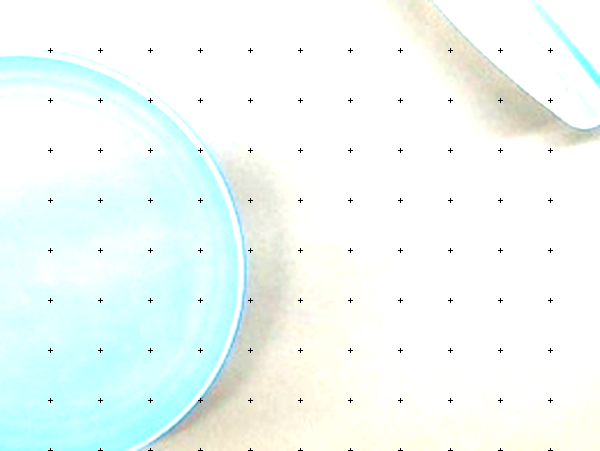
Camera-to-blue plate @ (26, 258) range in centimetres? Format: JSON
{"result_cm": 42.0}
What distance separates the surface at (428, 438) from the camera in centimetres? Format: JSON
{"result_cm": 45.9}
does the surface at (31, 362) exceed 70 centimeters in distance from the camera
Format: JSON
{"result": false}
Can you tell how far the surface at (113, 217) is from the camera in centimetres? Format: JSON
{"result_cm": 42.2}
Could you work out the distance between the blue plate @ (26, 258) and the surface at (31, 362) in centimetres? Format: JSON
{"result_cm": 5.2}
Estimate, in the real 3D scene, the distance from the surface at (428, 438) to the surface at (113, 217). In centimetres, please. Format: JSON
{"result_cm": 19.5}
